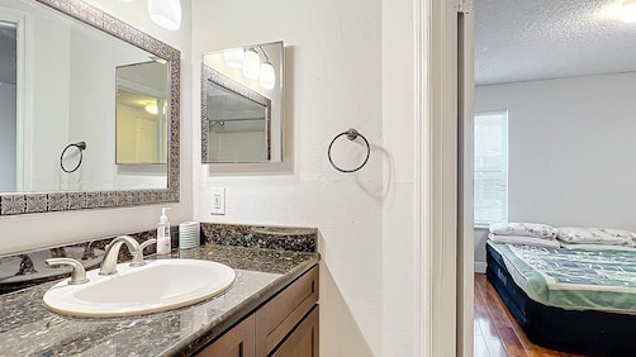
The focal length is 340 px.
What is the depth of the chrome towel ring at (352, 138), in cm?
135.7
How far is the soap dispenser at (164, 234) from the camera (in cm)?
138.9
